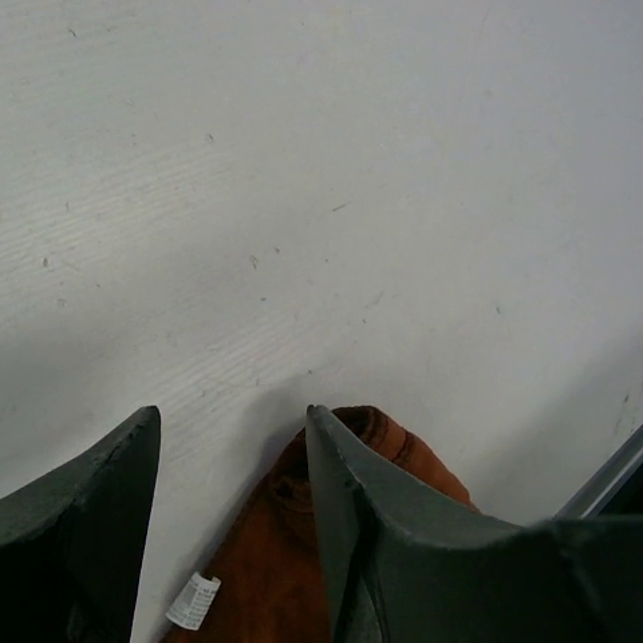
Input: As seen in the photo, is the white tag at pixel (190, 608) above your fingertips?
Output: No.
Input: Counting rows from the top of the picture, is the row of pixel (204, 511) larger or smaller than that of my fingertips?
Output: Larger.
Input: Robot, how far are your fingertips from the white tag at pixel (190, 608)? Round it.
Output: 0.16 metres.
